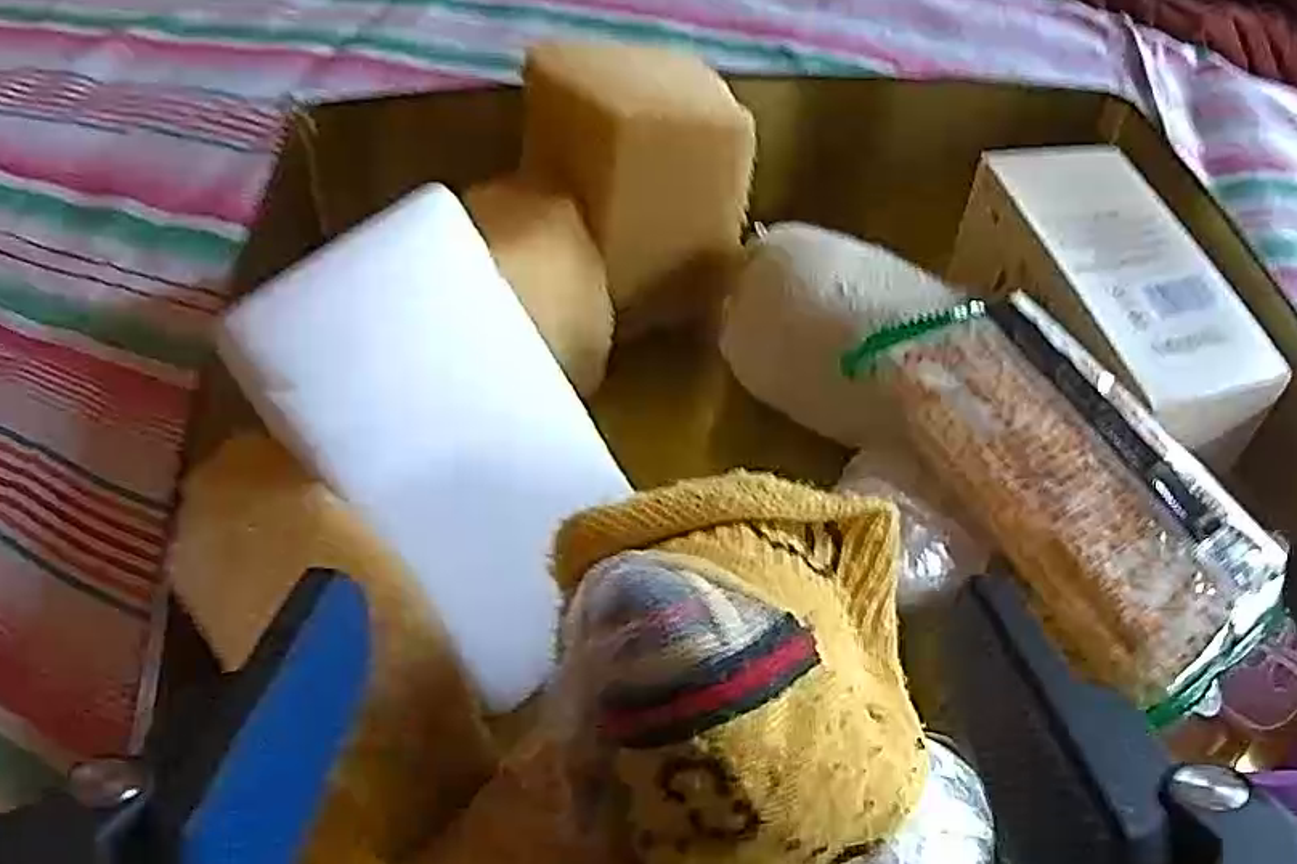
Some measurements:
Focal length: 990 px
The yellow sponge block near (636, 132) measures 5 centimeters across.
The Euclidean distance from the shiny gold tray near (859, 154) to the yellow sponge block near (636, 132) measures 11 centimeters.
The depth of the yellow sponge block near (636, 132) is 23 centimeters.
